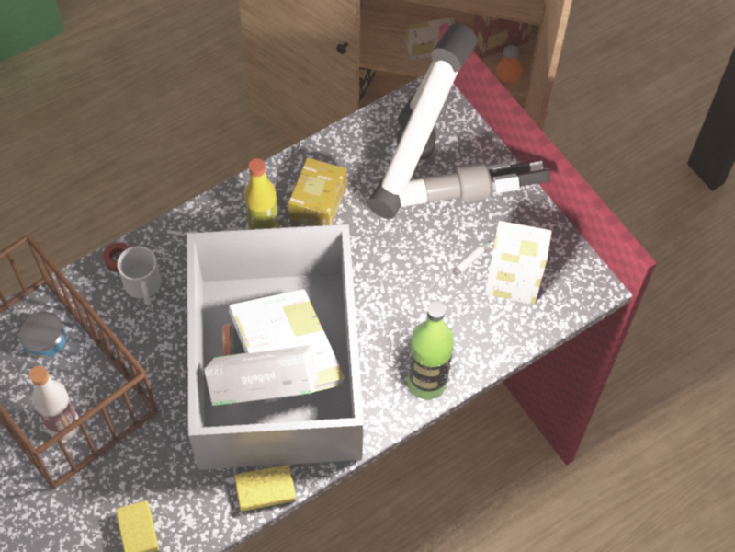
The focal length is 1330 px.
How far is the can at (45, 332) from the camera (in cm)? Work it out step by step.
Physical span ≈ 8.4 cm
Edges: (22, 344), (63, 324)
Apparent span = √((63 − 22)² + (344 − 324)²) = 46 px
Depth = focal length × physical span / apparent span = 1330 × 8.4 / 46 = 242.9 cm
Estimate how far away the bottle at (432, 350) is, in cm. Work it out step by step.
Physical span ≈ 7.1 cm
Edges: (411, 348), (451, 352)
Apparent span = √((451 − 411)² + (352 − 348)²) = 40 px
Depth = focal length × physical span / apparent span = 1330 × 7.1 / 40 = 236.1 cm
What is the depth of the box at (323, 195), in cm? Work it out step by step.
Physical span ≈ 9.3 cm
Edges: (296, 185), (340, 202)
Apparent span = √((340 − 296)² + (202 − 185)²) = 47 px
Depth = focal length × physical span / apparent span = 1330 × 9.3 / 47 = 263.2 cm
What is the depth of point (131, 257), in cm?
257.9
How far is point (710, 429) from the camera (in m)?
3.475
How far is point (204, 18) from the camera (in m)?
4.097
